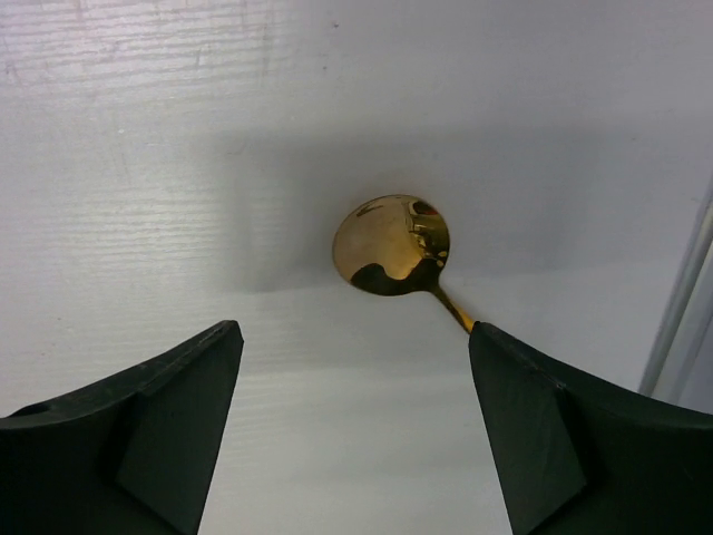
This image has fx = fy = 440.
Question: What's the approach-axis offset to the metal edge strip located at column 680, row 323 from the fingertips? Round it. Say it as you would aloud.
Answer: One inch

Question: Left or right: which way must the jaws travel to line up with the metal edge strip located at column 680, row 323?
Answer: Right

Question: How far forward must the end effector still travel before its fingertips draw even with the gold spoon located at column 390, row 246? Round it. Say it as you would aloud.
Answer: One inch

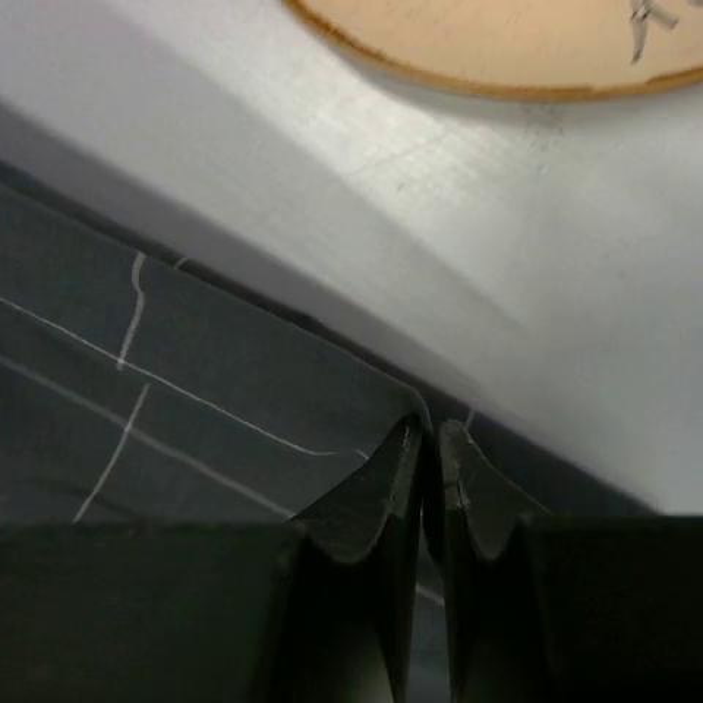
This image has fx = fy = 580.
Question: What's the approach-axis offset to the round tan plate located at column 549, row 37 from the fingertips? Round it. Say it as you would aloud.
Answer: Three inches

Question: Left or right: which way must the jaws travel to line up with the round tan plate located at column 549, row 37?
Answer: Right

